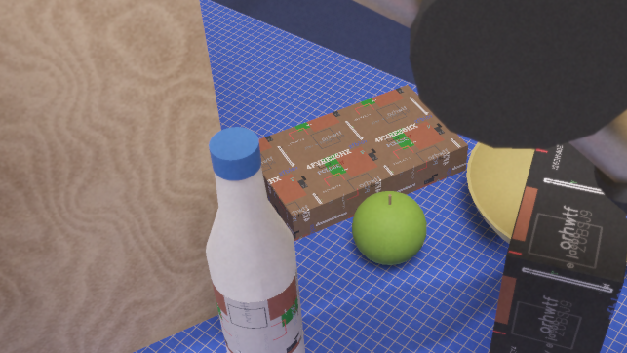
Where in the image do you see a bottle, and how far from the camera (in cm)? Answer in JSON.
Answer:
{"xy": [254, 270], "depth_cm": 53.1}

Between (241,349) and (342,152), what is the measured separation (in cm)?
24.7

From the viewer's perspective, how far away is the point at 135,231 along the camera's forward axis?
584 millimetres

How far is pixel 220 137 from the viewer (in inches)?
19.51

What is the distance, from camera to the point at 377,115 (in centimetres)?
81.1

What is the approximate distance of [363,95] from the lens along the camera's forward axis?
89.0 cm

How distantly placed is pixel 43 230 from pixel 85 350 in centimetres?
13.4

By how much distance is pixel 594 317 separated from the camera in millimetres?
447

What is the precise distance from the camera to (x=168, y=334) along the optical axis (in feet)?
2.203

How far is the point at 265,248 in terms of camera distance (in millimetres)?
528

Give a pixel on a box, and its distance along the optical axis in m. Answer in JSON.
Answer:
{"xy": [553, 298], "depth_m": 0.449}

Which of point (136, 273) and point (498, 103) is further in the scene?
point (136, 273)

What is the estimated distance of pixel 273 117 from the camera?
2.855 ft

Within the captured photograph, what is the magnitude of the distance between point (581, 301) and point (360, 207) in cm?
28.2

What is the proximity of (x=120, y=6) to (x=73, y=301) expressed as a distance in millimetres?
235

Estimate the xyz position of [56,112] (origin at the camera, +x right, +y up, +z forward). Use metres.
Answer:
(-0.154, 0.038, 0.494)

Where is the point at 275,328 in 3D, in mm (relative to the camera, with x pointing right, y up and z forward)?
(-27, -107, 575)
